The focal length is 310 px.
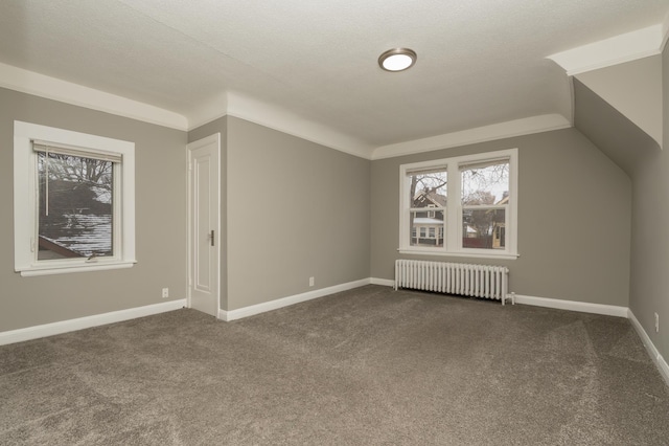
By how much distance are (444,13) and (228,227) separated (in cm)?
292

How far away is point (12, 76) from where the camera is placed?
2.91 meters

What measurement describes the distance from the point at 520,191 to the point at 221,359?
14.3 ft

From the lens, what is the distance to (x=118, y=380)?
87.6 inches

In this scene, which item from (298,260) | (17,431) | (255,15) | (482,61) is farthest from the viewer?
(298,260)

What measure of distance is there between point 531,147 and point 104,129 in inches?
213

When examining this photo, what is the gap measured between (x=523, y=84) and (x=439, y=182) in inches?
83.2

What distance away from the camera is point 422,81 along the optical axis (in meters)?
3.26

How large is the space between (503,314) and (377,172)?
3.18m

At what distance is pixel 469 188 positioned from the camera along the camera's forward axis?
498 cm

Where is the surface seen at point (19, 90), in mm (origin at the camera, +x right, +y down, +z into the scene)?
(-2981, -1251, 2971)

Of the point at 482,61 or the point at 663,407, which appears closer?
the point at 663,407

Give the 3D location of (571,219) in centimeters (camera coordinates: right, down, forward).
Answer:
(311, -5, 412)

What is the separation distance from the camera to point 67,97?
324 centimetres

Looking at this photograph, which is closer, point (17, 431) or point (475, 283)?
point (17, 431)

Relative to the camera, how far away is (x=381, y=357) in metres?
2.64

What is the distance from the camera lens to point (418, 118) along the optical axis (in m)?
4.38

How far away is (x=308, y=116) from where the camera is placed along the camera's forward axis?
14.3ft

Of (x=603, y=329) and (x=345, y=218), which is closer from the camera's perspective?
(x=603, y=329)

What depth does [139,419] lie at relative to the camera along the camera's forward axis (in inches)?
70.3

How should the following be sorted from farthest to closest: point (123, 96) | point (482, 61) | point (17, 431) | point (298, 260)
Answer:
point (298, 260) > point (123, 96) > point (482, 61) > point (17, 431)

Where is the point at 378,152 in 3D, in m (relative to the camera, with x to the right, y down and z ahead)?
(0.83, -1.33, 5.90)

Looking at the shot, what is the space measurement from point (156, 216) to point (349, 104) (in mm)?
2793
